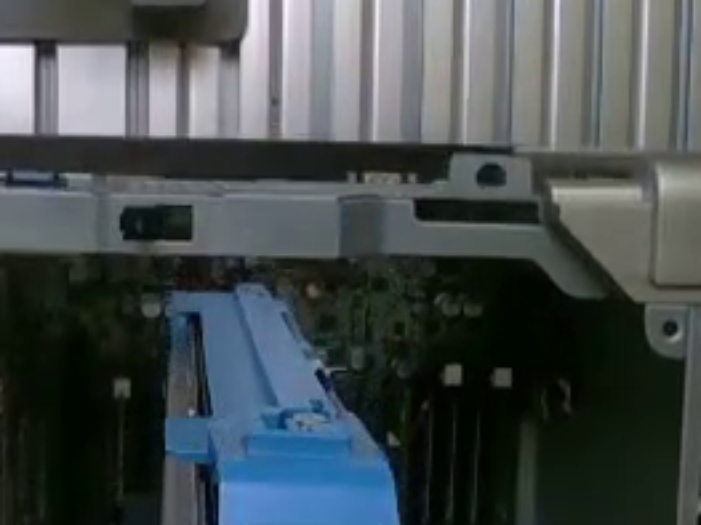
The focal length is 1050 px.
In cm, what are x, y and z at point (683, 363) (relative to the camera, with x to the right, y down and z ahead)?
(9.2, 2.8, 31.6)

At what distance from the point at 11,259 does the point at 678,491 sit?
0.258 metres

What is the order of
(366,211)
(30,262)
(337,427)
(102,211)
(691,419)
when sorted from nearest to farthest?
(337,427) < (102,211) < (366,211) < (691,419) < (30,262)

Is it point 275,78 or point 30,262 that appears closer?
point 30,262

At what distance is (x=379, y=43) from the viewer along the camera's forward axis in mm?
456

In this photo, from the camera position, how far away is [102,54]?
17.02 inches

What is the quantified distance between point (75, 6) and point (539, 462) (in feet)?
0.892

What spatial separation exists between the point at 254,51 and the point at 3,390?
0.179 m

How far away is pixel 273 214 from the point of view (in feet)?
0.928

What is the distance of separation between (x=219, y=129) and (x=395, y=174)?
78 mm

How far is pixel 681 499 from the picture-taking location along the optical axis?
322 mm

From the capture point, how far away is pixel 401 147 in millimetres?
446

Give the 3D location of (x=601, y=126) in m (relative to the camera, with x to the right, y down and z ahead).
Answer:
(0.108, -0.060, 0.480)

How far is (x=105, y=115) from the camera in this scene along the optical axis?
435 mm

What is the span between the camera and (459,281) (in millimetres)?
454

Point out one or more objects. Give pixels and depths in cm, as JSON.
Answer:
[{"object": "disk", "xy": [278, 475], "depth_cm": 10.7}]

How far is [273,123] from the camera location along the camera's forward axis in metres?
0.451

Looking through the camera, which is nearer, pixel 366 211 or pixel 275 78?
pixel 366 211
